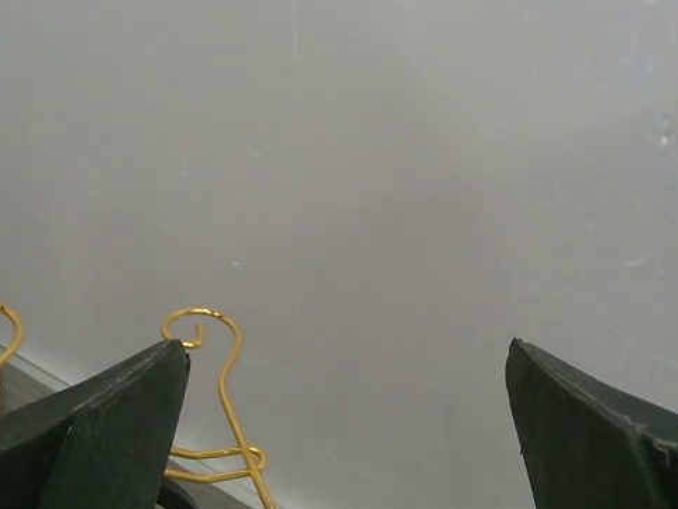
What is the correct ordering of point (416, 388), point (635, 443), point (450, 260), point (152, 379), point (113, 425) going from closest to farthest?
point (635, 443), point (113, 425), point (152, 379), point (450, 260), point (416, 388)

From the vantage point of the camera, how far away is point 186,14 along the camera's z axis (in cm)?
43.5

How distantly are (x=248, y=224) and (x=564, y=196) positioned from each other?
0.821 ft

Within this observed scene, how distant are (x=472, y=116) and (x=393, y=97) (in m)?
0.057

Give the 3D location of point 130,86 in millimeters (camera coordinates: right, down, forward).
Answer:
(-174, -140, 473)

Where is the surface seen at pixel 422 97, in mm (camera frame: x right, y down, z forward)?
(58, -108, 389)

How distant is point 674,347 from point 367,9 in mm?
316

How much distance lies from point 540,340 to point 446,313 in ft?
0.241

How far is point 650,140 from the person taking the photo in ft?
1.129

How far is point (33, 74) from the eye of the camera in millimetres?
506

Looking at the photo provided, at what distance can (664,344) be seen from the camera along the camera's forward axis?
1.239ft

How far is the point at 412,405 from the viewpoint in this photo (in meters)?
0.470

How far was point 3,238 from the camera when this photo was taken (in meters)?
0.589

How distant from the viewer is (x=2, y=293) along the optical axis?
0.619 m

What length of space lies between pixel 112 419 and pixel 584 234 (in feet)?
1.141

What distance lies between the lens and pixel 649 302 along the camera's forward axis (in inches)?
14.70

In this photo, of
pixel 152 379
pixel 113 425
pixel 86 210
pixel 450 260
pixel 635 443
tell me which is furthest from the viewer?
pixel 86 210

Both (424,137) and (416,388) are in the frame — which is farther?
(416,388)

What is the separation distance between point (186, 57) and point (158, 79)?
0.034 meters

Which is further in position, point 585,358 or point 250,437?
point 250,437

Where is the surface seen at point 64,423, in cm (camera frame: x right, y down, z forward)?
(-4.4, 2.7, 8.8)

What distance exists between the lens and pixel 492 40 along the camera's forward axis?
36.2cm

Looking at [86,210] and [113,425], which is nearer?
[113,425]
